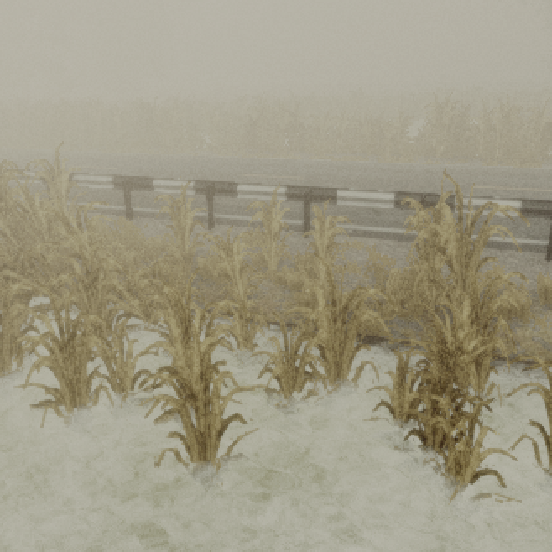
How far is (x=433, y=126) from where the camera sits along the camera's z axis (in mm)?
17972

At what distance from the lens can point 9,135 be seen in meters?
25.0

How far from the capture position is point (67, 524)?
493 cm

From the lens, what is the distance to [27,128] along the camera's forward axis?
24533mm

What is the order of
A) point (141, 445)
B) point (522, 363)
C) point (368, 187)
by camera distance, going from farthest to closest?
point (368, 187) → point (522, 363) → point (141, 445)

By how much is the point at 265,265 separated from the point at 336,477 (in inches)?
160

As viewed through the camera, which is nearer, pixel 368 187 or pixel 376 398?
pixel 376 398

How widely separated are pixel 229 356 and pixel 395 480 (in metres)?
2.75

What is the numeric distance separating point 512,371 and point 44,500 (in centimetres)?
524

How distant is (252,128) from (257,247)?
39.1 feet

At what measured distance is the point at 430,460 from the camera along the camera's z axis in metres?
4.97

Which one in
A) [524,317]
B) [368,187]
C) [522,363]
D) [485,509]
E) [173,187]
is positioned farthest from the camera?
[368,187]

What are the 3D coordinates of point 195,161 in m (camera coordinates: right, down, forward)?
(-2.63, -3.72, 17.03)

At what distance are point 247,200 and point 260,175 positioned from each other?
2630 mm

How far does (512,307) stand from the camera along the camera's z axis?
706cm

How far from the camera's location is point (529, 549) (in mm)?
4779

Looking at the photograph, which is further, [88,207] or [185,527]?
[88,207]

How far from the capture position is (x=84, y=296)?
6.76 metres

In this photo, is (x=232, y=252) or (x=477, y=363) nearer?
(x=477, y=363)

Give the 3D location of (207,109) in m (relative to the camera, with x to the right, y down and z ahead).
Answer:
(-3.64, -8.73, 27.44)
